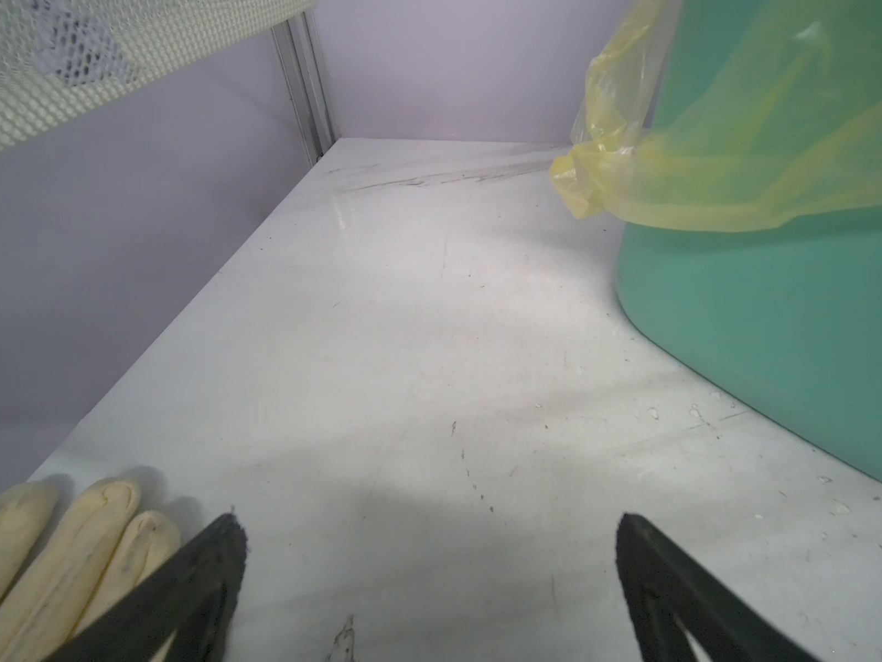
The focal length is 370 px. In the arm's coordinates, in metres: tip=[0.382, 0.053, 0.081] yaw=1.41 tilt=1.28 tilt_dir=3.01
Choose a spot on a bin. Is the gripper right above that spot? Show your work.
Bin: pixel (802, 343)
Spot straight below the gripper: (447, 606)
Error right in the image ≈ 0.141 m
Error up in the image ≈ 0.063 m
Image right, in the arm's axes = (cos(yaw), sin(yaw)) = (cos(1.41), sin(1.41)) = (0.160, 0.987)
Image up, in the arm's axes = (-sin(yaw), cos(yaw)) = (-0.987, 0.160)
Move = error right * image right + error up * image up = 0.141 * (0.160, 0.987) + 0.063 * (-0.987, 0.160) = (-0.040, 0.149) m
Target = tip + move = (0.382, 0.053) + (-0.040, 0.149) = (0.342, 0.202) m
Distance to move = sqrt((-0.040)^2 + 0.149^2) = 0.154 m
Lined up (within 0.02 m)? 0.154 >= 0.02, so no
